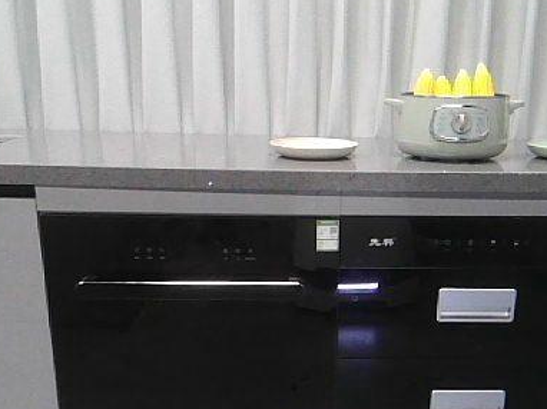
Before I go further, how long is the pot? 0.23 meters
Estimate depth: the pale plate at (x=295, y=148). 1.48 meters
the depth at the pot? 1.44 meters
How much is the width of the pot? 0.12 meters
